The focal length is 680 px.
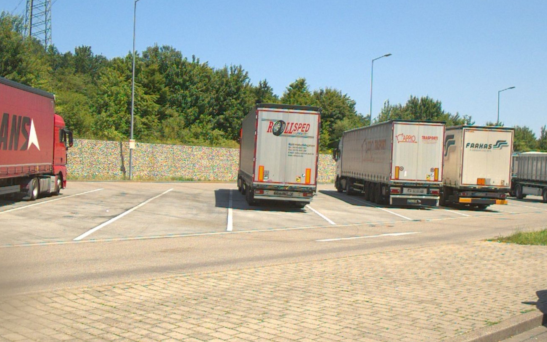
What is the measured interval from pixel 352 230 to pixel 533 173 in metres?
34.3

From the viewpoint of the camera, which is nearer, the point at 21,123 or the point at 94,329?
the point at 94,329

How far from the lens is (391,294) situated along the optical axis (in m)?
8.35

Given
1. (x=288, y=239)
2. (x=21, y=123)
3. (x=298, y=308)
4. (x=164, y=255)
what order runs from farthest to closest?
(x=21, y=123)
(x=288, y=239)
(x=164, y=255)
(x=298, y=308)

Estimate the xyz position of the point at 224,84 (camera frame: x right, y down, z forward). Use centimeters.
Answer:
(-440, -739, 6103)

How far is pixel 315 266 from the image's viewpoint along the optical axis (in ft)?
34.2

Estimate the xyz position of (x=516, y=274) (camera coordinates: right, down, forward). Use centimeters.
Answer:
(367, 149, 1044)

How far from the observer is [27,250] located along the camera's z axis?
13.0 m

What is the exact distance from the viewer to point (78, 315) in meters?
6.52

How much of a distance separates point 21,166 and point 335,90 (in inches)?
2159

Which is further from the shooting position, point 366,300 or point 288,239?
point 288,239

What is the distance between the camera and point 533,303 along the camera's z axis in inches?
321

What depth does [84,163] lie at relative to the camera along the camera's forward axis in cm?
4550

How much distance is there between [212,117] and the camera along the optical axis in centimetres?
5964

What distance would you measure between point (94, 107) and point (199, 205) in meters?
26.7

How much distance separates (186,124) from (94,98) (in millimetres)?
8216

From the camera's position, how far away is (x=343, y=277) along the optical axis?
9.46m

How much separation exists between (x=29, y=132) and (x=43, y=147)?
1.95 meters

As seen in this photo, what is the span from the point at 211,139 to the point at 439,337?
52365mm

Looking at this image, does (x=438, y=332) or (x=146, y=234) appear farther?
(x=146, y=234)

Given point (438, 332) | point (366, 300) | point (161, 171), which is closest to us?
point (438, 332)

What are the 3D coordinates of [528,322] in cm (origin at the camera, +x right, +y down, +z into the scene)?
(267, 151, 722)

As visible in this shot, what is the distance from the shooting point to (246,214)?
24.5 metres
